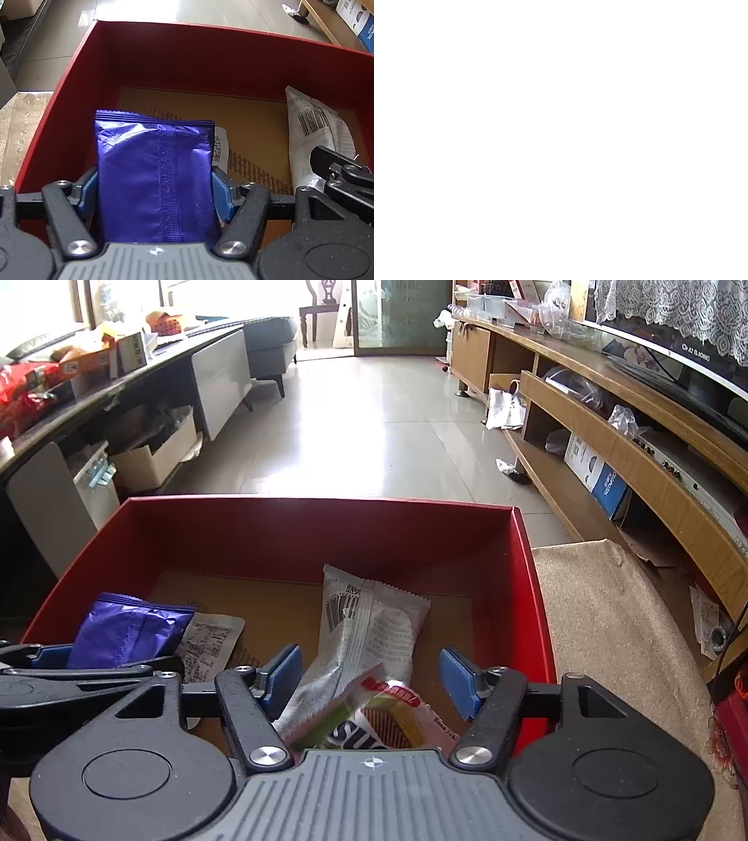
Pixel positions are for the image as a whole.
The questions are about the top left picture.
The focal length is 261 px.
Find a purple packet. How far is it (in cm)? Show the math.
Location: (155, 175)
Edges: (98, 177), (210, 178)
Span in pixels = √((210 - 98)² + (178 - 177)²) = 112 px
Physical span ≈ 5.7 cm
Depth = focal length × physical span / span in pixels = 261 × 5.7 / 112 = 13.3 cm
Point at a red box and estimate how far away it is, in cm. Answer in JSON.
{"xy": [241, 57], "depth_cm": 19.9}
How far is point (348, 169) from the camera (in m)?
0.093
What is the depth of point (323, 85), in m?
0.201
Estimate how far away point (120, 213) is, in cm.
11.8
